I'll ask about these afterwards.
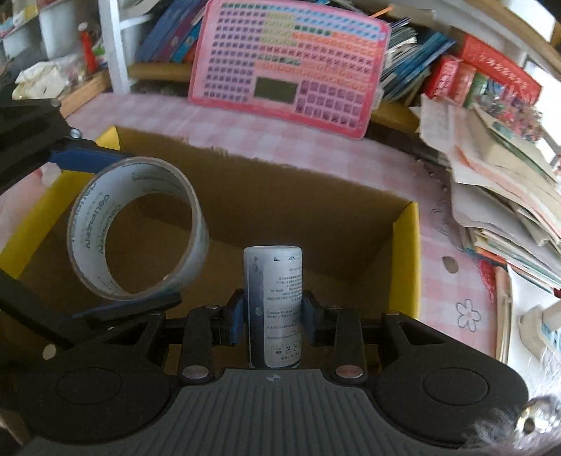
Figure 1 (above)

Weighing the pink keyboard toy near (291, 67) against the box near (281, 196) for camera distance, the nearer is the box.
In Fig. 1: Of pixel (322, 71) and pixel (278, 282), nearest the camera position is pixel (278, 282).
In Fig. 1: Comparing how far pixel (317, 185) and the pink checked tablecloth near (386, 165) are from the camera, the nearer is pixel (317, 185).
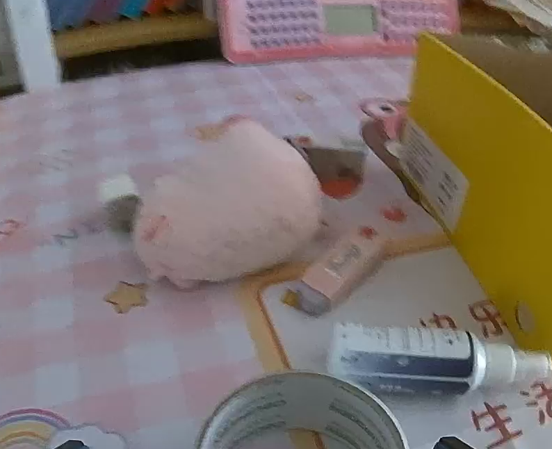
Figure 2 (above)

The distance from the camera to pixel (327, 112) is 49.5 centimeters.
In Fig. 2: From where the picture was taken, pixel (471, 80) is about 29.7 centimeters away.
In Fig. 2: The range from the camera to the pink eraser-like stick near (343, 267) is 30.0 centimeters.
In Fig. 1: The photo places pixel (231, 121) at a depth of 39.8 centimeters.
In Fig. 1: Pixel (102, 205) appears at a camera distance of 14.5 centimeters.
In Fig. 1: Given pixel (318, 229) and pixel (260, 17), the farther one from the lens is pixel (260, 17).
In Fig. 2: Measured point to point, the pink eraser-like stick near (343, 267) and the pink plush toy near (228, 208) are 7.6 centimeters apart.
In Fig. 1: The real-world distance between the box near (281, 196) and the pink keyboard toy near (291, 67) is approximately 29.9 centimeters.
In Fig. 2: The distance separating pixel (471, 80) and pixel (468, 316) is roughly 14.5 centimeters.
